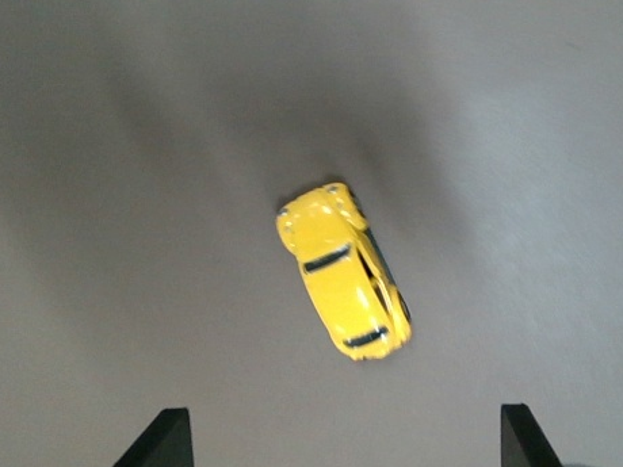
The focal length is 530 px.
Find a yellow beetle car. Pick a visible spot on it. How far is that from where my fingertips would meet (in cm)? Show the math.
Where the fingertips would meet: pixel (348, 412), depth ≈ 16.4 cm
Yellow beetle car: pixel (323, 226), depth ≈ 28.2 cm
Forward = object depth − fingertip depth = 28.2 − 16.4 = 11.8 cm
Right of the fingertips ≈ -2.1 cm
Down from the fingertips ≈ -5.7 cm
Total distance = √(forward² + right² + down²) = √(11.8² + (-2.1)² + (-5.7)²) = 13.3 cm
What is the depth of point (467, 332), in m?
0.310
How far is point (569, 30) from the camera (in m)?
0.268
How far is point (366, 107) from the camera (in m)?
0.293
